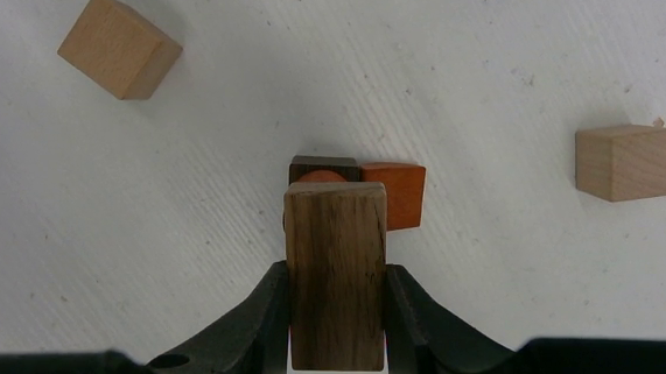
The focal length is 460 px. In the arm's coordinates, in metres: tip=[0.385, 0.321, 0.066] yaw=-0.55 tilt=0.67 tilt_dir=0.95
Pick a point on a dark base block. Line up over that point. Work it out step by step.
Dark base block: at (320, 167)
Going straight down, the gripper lands at: (342, 261)
Offset right in the picture ≈ -0.007 m
Offset up in the picture ≈ 0.024 m
Picture right, in the arm's axes = (cos(yaw), sin(yaw)) = (cos(-0.55), sin(-0.55)) = (0.853, -0.523)
Picture up, in the arm's axes = (-sin(yaw), cos(yaw)) = (0.523, 0.853)
Move = offset right × picture right + offset up × picture up = -0.007 × (0.853, -0.523) + 0.024 × (0.523, 0.853) = (0.007, 0.024) m
Goal = tip + move = (0.385, 0.321) + (0.007, 0.024) = (0.392, 0.345) m
Distance to move = √(0.007² + 0.024²) = 0.025 m
Lined up before moving (within 0.02 m)? 0.025 ≥ 0.02, so no
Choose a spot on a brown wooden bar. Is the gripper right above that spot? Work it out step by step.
Brown wooden bar: at (336, 234)
Going straight down, the gripper lands at: (342, 261)
Offset right in the picture ≈ -0.002 m
Offset up in the picture ≈ 0.013 m
Picture right, in the arm's axes = (cos(yaw), sin(yaw)) = (cos(-0.55), sin(-0.55)) = (0.853, -0.523)
Picture up, in the arm's axes = (-sin(yaw), cos(yaw)) = (0.523, 0.853)
Move = offset right × picture right + offset up × picture up = -0.002 × (0.853, -0.523) + 0.013 × (0.523, 0.853) = (0.005, 0.012) m
Goal = tip + move = (0.385, 0.321) + (0.005, 0.012) = (0.390, 0.333) m
Distance to move = √(0.005² + 0.012²) = 0.013 m
Lined up (within 0.02 m)? 0.013 < 0.02, so yes
